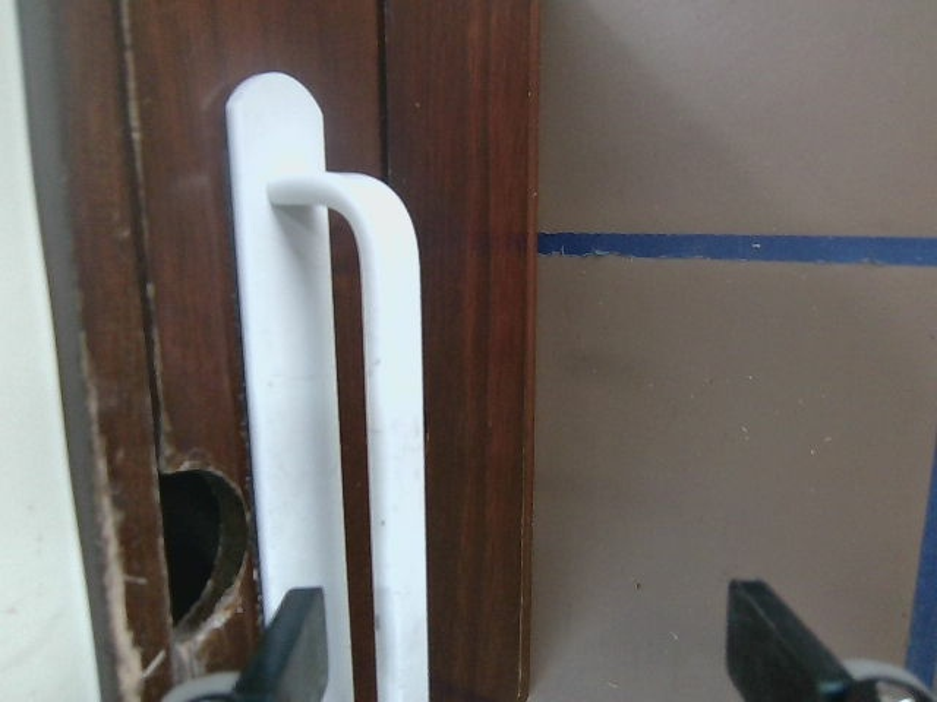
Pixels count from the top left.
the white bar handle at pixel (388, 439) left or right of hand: left
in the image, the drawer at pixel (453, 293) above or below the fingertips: above
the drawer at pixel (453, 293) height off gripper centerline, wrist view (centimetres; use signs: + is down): -7.1
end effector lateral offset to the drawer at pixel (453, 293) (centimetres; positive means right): -1.9
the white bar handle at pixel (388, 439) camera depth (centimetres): 14.8
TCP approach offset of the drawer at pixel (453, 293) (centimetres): 7.8
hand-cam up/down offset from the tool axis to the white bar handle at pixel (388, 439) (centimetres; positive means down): -4.0
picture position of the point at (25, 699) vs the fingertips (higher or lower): lower
